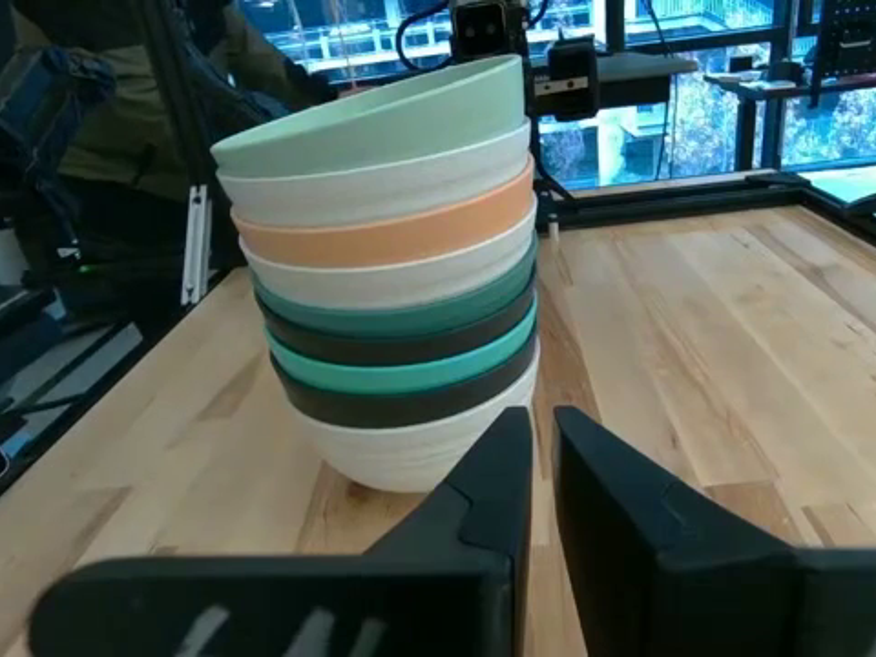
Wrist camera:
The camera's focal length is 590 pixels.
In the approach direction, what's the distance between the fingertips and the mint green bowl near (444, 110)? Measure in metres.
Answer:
0.143 m.
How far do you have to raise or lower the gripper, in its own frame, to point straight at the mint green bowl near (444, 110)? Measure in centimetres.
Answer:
5.5 cm up.
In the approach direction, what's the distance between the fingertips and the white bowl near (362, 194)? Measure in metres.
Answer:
0.136 m.
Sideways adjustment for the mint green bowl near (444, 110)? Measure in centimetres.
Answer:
2.7 cm left.
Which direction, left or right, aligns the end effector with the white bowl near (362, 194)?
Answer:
Left.
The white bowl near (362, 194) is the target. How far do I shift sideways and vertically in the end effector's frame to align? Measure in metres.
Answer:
0.059 m left, then 0.025 m up.
